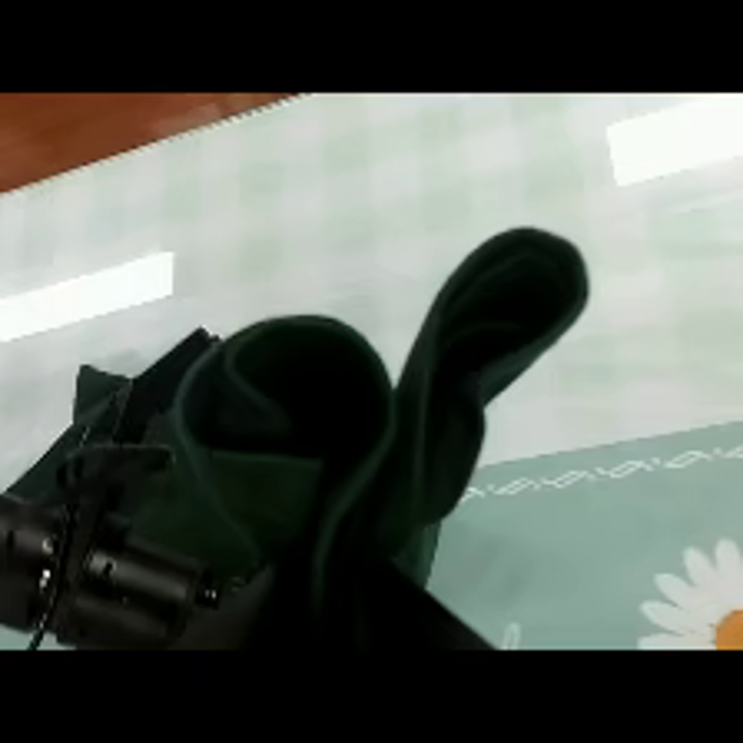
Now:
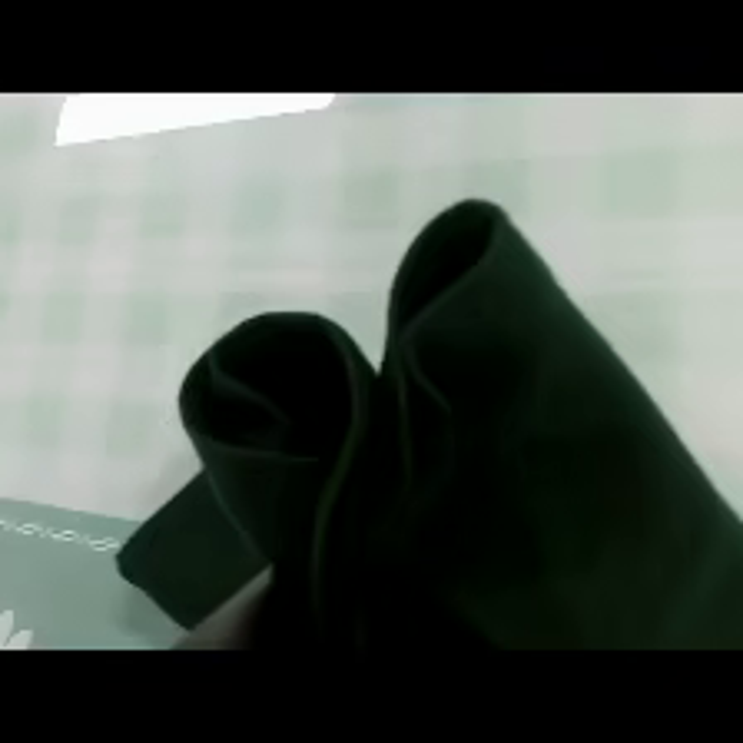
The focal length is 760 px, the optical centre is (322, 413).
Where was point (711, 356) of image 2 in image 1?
[379, 319]
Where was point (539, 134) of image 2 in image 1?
[261, 223]
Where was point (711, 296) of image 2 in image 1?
[373, 288]
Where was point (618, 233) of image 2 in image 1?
[317, 267]
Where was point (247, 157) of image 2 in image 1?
[74, 275]
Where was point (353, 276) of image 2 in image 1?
[160, 330]
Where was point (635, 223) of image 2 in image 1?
[325, 259]
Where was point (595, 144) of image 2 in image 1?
[294, 222]
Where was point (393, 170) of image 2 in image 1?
[176, 262]
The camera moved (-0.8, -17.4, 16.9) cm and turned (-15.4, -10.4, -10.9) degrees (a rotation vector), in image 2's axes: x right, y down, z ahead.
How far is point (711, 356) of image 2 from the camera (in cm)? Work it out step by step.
Same point in image 1: (379, 319)
Lens distortion: small
Without the rotation = (379, 319) rotated by (15.4, 10.4, 10.9) degrees = (571, 121)
Shift in y = 121 - 356 = -235 px
Pixels from centre = 121 - 413 = -292 px
Depth = (focal length × move down - pixels from centre × move ahead) / shift = (760 × (-17.4) - (-292) × 16.9) / (-235) = (-13224 - (-4934.8)) / (-235) = -8289.2 / (-235) = 35.3 cm
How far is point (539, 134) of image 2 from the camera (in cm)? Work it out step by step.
Same point in image 1: (261, 223)
Lens distortion: small
Without the rotation = (261, 223) rotated by (15.4, 10.4, 10.9) degrees = (463, -13)
Shift in y = -13 - 134 = -147 px
Pixels from centre = -13 - 413 = -426 px
Depth = (focal length × move down - pixels from centre × move ahead) / shift = (760 × (-17.4) - (-426) × 16.9) / (-147) = (-13224 - (-7199.4)) / (-147) = -6024.6 / (-147) = 41.0 cm
